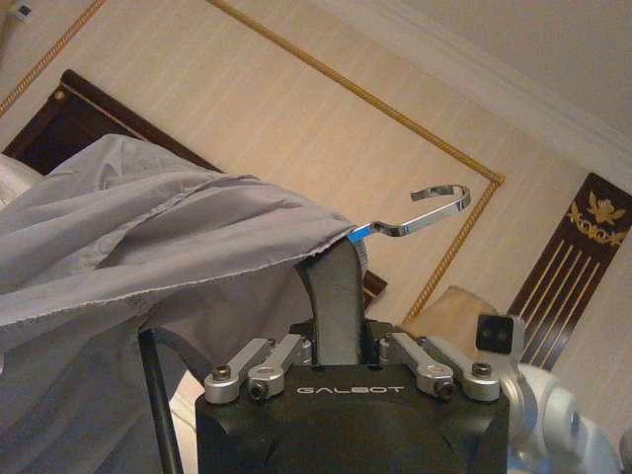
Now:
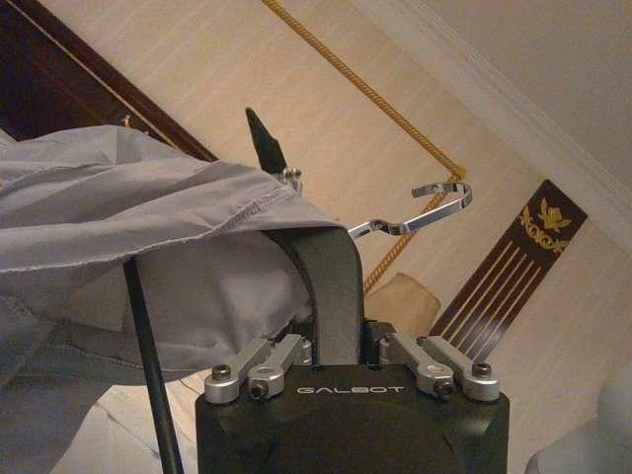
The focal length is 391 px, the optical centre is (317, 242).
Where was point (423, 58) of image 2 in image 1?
[445, 75]
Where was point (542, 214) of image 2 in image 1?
[592, 208]
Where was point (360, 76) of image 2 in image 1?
[387, 101]
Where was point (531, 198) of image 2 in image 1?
[578, 194]
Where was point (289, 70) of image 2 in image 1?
[319, 107]
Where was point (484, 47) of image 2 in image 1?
[505, 54]
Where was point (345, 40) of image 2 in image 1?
[367, 71]
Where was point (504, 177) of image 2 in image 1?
[545, 176]
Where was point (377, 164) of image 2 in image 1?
[414, 182]
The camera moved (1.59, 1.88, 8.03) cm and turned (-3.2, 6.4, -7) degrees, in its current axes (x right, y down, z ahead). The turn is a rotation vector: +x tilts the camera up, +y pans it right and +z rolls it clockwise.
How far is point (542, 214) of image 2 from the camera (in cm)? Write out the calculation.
In image 1: (592, 208)
Lens distortion: small
With the camera's turn undone = (592, 208) rotated by (3.2, -6.4, 7) degrees = (535, 218)
Disparity in x = 535 − 542 = -7 px, too small to triangulate
Estimated depth ≈ 203.1 cm
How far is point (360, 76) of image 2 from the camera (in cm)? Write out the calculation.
In image 1: (387, 101)
Lens distortion: small
With the camera's turn undone = (387, 101) rotated by (3.2, -6.4, 7) degrees = (362, 85)
Disparity in y = 85 − 76 = 9 px, too small to triangulate
Estimated depth ≈ 199.5 cm
